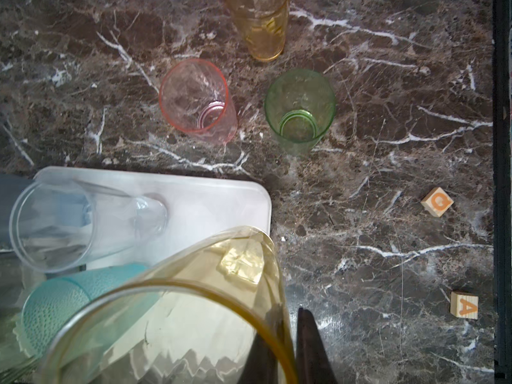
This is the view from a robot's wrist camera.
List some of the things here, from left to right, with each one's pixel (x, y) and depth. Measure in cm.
- teal textured cup: [50, 306], 22.1 cm
- white plastic tray: [198, 208], 33.6 cm
- wooden letter block: [437, 202], 31.5 cm
- wooden letter block: [463, 305], 30.6 cm

